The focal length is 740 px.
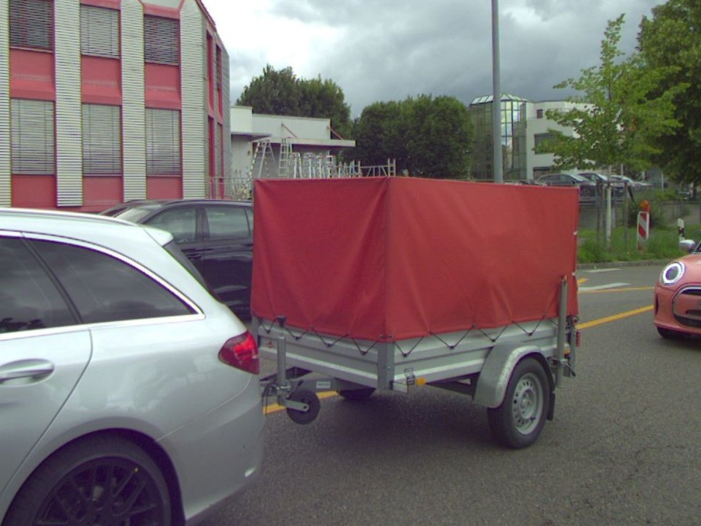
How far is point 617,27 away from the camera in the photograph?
21.1 m

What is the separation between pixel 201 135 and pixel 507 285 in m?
19.3

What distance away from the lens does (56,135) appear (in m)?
19.4

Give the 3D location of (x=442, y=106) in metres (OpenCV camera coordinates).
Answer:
(9.13, -15.49, 77.60)

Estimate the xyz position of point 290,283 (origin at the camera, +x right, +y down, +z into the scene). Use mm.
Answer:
(-390, 127, 4735)

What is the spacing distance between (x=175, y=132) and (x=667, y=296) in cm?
1659

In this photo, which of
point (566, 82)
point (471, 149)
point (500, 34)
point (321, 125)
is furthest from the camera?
point (471, 149)

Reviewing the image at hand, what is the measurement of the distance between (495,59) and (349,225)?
13958mm

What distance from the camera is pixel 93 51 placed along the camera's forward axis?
20.1m

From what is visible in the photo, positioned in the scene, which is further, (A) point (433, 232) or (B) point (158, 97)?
(B) point (158, 97)

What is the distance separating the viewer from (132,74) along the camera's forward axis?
69.0 ft

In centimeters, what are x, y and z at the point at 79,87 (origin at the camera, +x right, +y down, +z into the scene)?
(-767, -477, 1981)

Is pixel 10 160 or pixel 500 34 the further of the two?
pixel 10 160

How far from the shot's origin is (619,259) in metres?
19.3

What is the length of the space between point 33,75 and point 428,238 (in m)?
17.8

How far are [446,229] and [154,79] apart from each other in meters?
19.2

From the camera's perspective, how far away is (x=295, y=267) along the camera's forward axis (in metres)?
4.70

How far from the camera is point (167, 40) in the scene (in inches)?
868

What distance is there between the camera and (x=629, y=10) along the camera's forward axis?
20.8 meters

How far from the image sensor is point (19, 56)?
18.6 meters

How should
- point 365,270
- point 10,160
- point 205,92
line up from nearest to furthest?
point 365,270
point 10,160
point 205,92

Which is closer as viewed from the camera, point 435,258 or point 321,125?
point 435,258

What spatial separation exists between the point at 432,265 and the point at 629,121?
18.9m
